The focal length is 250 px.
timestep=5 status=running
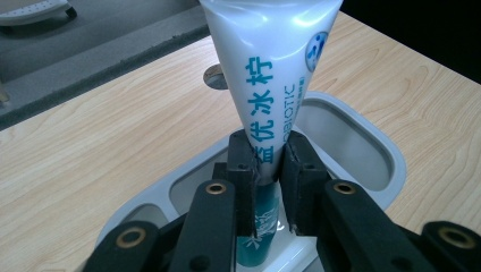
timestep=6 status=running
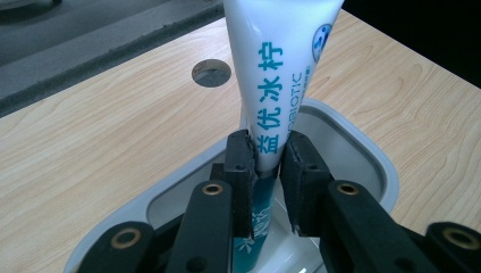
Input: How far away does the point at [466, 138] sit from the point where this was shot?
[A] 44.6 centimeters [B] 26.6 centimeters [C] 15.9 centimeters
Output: B
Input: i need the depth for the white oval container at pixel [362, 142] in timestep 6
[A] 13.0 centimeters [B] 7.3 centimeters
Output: A
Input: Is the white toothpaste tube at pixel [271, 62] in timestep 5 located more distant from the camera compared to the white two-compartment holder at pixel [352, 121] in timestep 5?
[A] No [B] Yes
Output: A
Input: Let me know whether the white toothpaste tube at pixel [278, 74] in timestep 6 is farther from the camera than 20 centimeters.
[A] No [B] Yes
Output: A
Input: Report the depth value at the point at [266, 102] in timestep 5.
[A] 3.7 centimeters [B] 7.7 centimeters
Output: B
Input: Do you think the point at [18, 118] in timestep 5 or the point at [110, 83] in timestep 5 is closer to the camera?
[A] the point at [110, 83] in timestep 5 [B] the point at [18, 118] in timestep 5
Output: A
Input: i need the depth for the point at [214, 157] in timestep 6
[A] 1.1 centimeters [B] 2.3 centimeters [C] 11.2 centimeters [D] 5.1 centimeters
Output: C
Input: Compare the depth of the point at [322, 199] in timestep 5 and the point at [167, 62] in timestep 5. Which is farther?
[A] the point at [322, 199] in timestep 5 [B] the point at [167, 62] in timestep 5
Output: B
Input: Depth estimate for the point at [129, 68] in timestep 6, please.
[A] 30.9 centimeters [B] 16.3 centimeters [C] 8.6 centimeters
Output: A
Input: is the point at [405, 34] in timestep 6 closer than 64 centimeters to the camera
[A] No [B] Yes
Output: A
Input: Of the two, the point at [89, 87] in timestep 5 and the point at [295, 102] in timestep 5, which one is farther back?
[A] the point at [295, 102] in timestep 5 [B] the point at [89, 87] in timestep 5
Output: B
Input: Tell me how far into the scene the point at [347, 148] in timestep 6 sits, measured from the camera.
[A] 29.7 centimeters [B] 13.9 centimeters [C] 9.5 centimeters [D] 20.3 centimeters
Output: B
